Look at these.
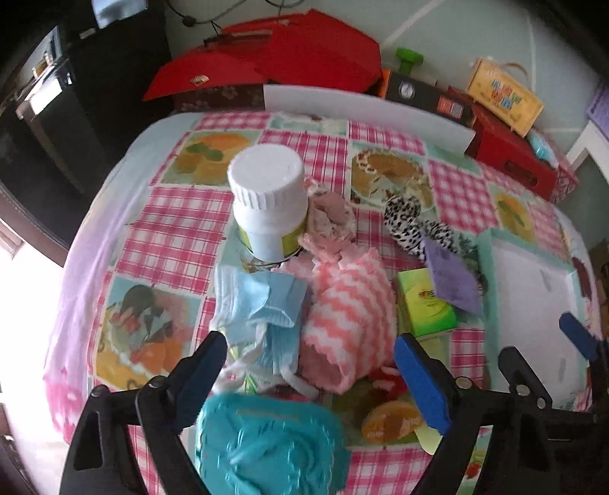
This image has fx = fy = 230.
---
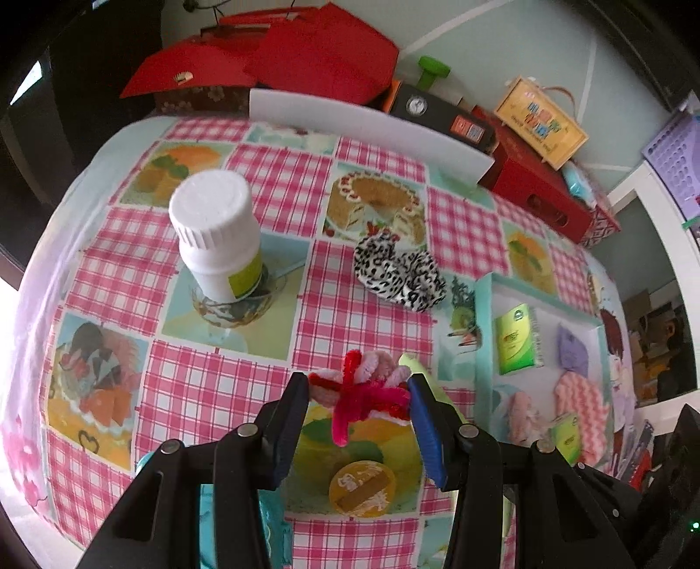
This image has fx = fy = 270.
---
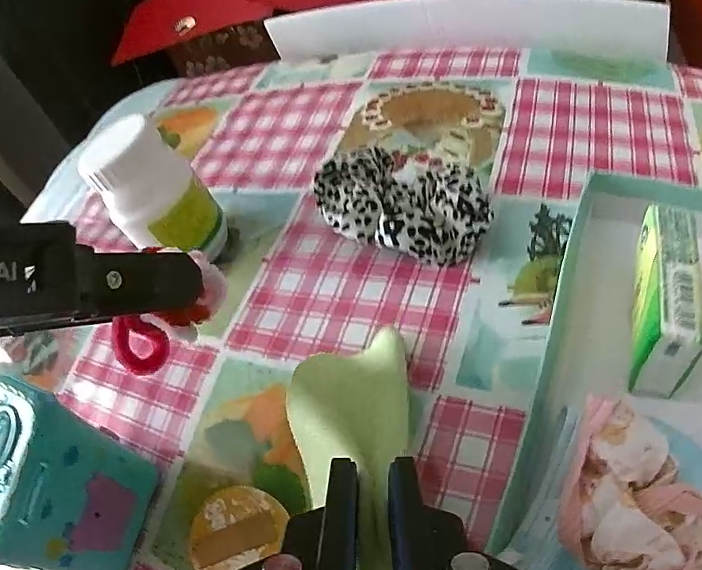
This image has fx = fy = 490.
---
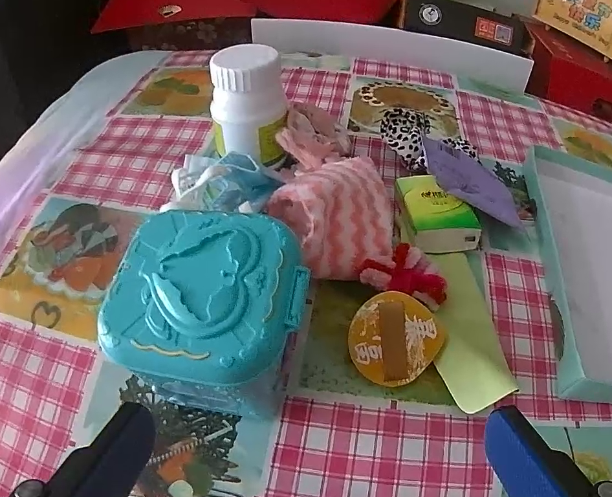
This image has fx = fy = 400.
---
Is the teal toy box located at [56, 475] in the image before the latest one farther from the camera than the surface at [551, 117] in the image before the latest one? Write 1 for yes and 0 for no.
0

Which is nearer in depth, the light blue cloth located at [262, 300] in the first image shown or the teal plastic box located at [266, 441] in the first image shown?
The teal plastic box, by the look of it.

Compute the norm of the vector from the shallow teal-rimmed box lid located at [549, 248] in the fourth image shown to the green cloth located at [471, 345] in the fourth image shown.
They're about 10.6 centimeters apart.

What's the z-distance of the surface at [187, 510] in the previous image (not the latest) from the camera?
The surface at [187, 510] in the previous image (not the latest) sits about 20.6 centimeters away.

